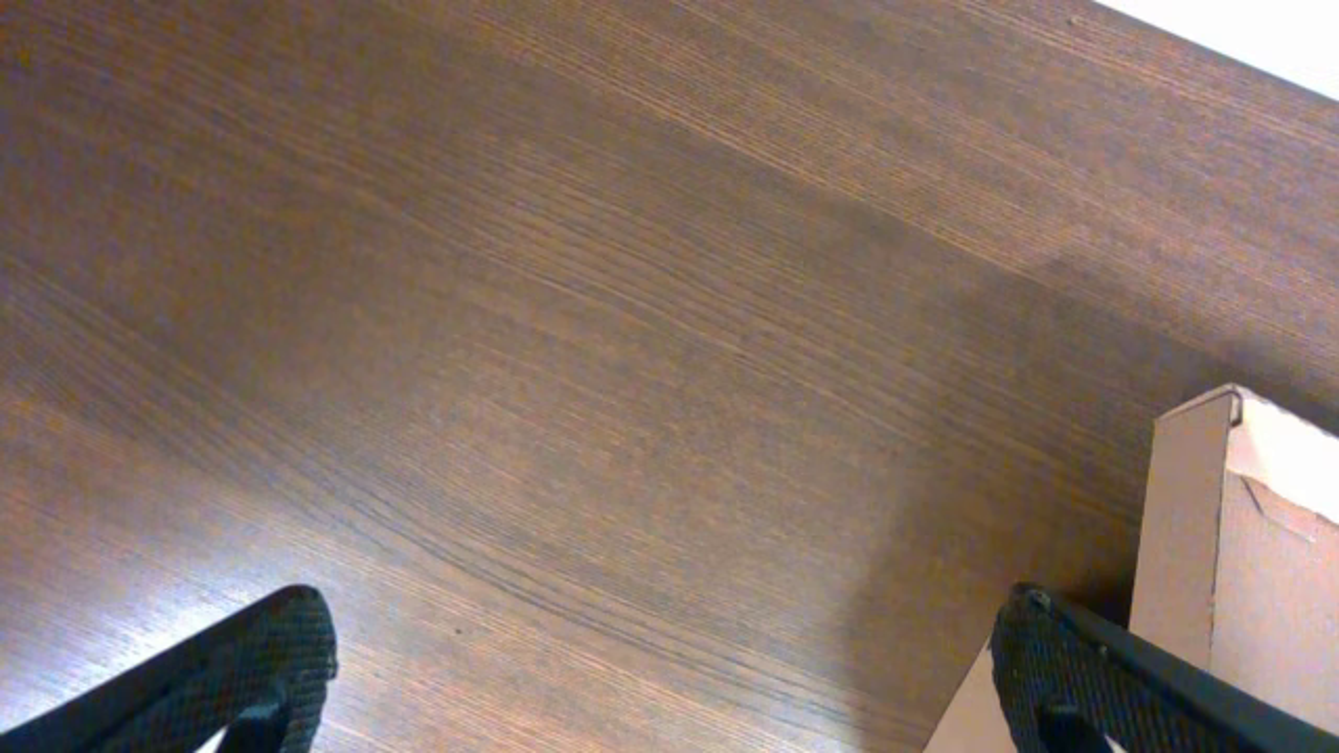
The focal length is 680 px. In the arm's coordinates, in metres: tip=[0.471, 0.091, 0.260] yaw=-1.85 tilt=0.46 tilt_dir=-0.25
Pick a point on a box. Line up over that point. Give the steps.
Box: pixel (1235, 607)
Spot straight below the gripper: (678, 445)
Error right in the picture ≈ 0.238 m
Error up in the picture ≈ -0.062 m
Picture right, in the arm's axes = (cos(yaw), sin(yaw)) = (cos(-1.85), sin(-1.85)) = (-0.276, -0.961)
Picture up, in the arm's axes = (-sin(yaw), cos(yaw)) = (0.961, -0.276)
Move = error right × picture right + error up × picture up = 0.238 × (-0.276, -0.961) + (-0.062) × (0.961, -0.276) = (-0.125, -0.212) m
Target = tip + move = (0.471, 0.091) + (-0.125, -0.212) = (0.346, -0.121) m
Distance to move = √((-0.125)² + (-0.212)²) = 0.246 m
Lined up before moving (within 0.02 m)? 0.246 ≥ 0.02, so no
